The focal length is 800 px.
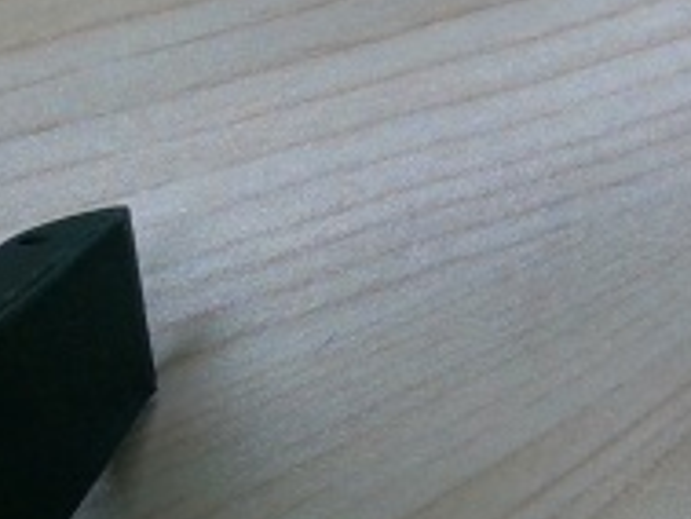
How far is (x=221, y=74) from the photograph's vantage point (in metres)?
0.132

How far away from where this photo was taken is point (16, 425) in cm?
7.1

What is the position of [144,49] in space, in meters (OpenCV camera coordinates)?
(-0.032, -0.035, 0.135)

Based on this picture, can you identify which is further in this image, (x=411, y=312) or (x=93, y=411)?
(x=411, y=312)

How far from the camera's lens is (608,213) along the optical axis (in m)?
0.114

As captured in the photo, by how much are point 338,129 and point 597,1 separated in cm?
5.0

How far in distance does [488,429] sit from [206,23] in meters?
0.082

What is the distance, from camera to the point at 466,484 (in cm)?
10.0

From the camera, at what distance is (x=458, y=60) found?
128 millimetres

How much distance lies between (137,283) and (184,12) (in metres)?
0.065

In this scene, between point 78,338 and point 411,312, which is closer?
point 78,338

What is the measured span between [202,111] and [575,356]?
6.9cm

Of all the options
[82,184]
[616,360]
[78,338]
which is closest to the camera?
[78,338]

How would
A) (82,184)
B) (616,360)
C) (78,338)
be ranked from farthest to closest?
(82,184)
(616,360)
(78,338)

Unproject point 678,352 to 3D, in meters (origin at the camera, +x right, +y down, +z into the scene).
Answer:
(0.045, 0.013, 0.104)

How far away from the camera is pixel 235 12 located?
0.449 feet

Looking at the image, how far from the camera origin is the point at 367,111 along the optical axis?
0.126 meters

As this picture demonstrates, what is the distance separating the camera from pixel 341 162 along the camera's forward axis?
0.401ft

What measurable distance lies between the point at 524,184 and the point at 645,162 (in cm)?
1.9

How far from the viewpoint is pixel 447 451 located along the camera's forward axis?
0.335ft

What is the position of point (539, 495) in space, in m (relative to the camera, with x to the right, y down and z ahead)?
(0.025, 0.030, 0.098)

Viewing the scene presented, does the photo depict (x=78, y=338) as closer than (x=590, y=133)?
Yes

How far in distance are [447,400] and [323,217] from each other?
33mm
